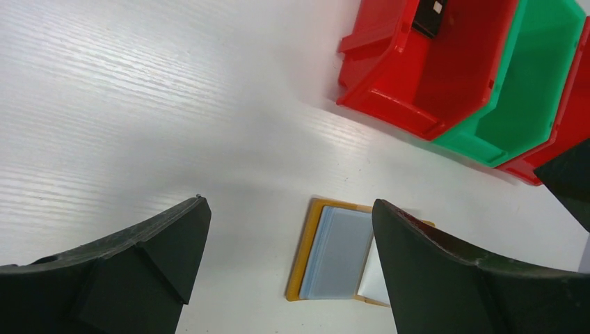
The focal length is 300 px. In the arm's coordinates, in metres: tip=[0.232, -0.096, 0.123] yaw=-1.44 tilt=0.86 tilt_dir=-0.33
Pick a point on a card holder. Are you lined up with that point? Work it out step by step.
Card holder: pixel (334, 254)
Spot straight below the gripper: (232, 172)
Error right in the picture: about 0.098 m
Error up in the picture: about -0.089 m
Picture right, in the arm's axes = (cos(yaw), sin(yaw)) = (cos(-1.44), sin(-1.44)) = (0.130, -0.991)
Picture up, in the arm's axes = (-sin(yaw), cos(yaw)) = (0.991, 0.130)
Move = error right * picture right + error up * picture up = 0.098 * (0.130, -0.991) + (-0.089) * (0.991, 0.130) = (-0.075, -0.109) m
Target = tip + move = (0.232, -0.096) + (-0.075, -0.109) = (0.157, -0.205) m
Length of the move = sqrt((-0.075)^2 + (-0.109)^2) = 0.132 m
Lined up (within 0.02 m)? 0.132 >= 0.02, so no
